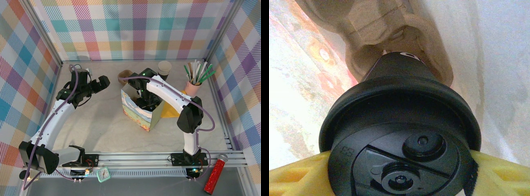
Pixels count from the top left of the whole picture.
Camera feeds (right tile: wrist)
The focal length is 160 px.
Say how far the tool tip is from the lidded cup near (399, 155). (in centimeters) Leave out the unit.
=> 2.0
